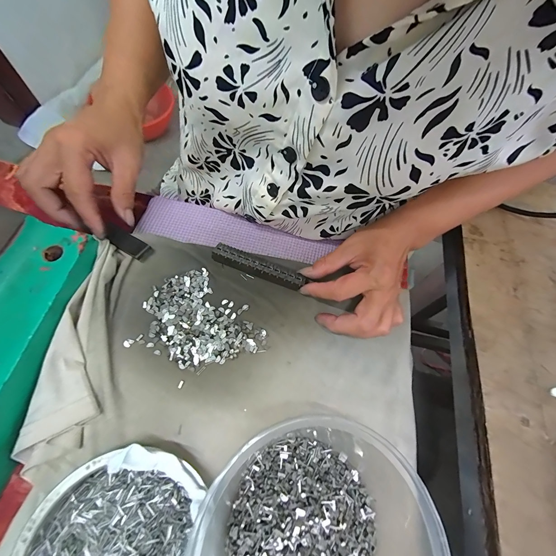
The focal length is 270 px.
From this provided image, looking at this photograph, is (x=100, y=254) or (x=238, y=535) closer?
(x=238, y=535)

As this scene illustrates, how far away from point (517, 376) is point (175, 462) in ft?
0.964

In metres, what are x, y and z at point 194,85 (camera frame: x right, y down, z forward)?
(-0.062, -0.142, 0.195)

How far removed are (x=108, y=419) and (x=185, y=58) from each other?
0.275m

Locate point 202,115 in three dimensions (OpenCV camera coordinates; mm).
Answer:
(-61, -132, 216)

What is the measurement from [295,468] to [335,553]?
0.172 feet

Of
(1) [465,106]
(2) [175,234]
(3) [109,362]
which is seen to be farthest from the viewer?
(2) [175,234]

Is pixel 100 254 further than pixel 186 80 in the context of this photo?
Yes

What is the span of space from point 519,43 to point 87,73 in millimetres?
1932

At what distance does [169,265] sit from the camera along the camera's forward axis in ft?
0.888

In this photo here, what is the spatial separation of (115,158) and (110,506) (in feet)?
0.916

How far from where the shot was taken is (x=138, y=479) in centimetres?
19.6

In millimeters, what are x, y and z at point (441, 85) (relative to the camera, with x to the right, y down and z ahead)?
(88, -103, 142)

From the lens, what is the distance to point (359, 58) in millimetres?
149

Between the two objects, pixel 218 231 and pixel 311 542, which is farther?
pixel 218 231

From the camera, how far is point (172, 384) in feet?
0.744

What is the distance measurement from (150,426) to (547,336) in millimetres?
370

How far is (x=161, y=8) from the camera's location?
0.184m

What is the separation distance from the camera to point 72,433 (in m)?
0.200

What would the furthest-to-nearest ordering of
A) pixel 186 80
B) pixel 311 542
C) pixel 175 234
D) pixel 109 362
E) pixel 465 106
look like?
pixel 175 234 → pixel 109 362 → pixel 186 80 → pixel 311 542 → pixel 465 106

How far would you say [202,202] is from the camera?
33.3cm

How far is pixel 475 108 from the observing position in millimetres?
147

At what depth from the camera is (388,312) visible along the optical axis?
0.242m
